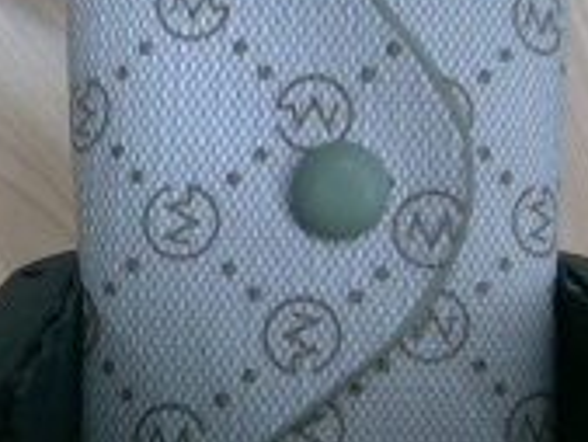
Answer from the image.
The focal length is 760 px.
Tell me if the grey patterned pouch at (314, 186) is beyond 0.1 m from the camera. No
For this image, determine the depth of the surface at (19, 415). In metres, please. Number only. 0.062
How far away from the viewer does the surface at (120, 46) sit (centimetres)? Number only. 7.5
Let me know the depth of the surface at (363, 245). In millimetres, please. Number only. 75
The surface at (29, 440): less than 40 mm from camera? No
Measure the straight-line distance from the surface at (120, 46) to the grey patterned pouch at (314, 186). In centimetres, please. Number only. 2.4
